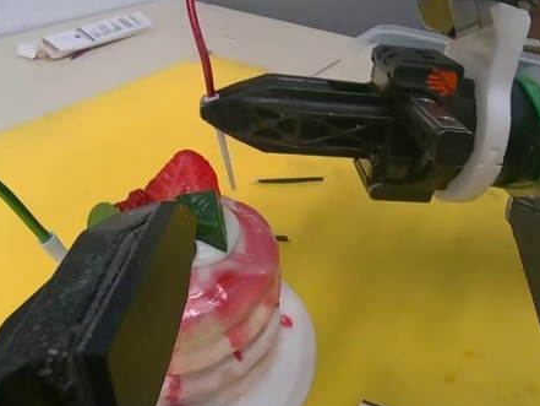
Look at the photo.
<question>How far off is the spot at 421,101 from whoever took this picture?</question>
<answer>Around 17.2 centimetres.</answer>
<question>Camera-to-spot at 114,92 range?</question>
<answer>Around 47.2 centimetres.</answer>
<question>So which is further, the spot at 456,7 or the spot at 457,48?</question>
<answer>The spot at 457,48.</answer>
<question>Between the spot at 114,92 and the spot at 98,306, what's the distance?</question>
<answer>Around 44.3 centimetres.</answer>
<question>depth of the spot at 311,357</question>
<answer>Around 22.1 centimetres.</answer>
